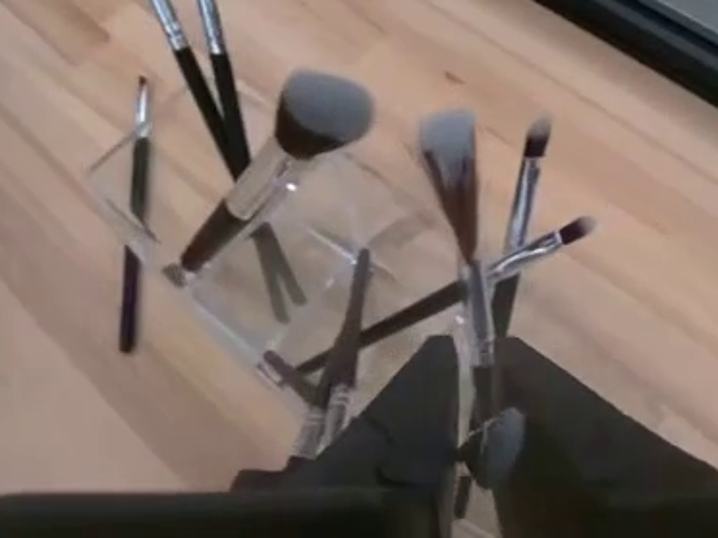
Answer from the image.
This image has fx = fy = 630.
Query: Given the surface at (236, 118) and the surface at (89, 122), return the one farther from the camera.
Result: surface at (89, 122)
Query: From the camera's viewpoint, is the surface at (437, 444) closer in than the surface at (126, 20)?
Result: yep
Query: Estimate the distance between the camera and the surface at (170, 267). Measure in millimeters. Number only.
Result: 285
Query: The surface at (632, 357) is it farther from camera than the surface at (327, 508)?
Result: yep
Query: Compute the norm of the vector from the surface at (632, 357) to the surface at (126, 20). Measure in millimeters. Number only.
Result: 307
Query: I'd like to know the distance between the surface at (89, 122) and the surface at (170, 267). Measure in millimeters. Number only.
Result: 96
